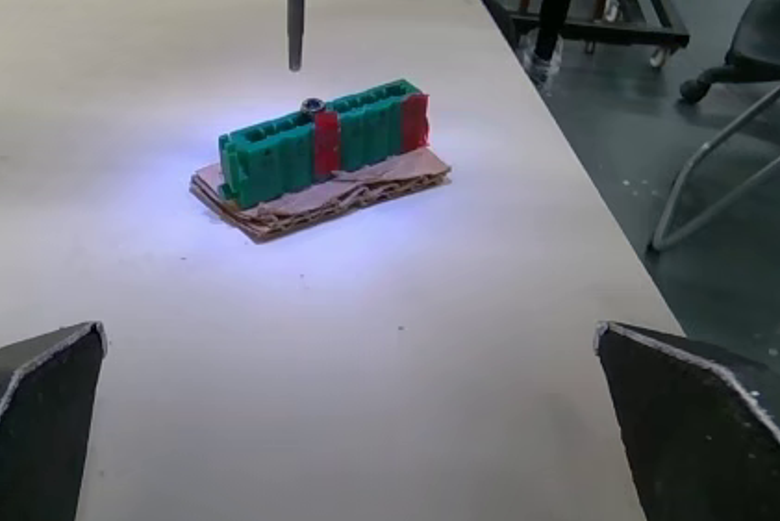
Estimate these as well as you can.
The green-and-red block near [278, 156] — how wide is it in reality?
The green-and-red block near [278, 156] measures 1.5 cm across.
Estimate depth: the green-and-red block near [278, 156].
The estimated depth of the green-and-red block near [278, 156] from the camera is 15.4 cm.
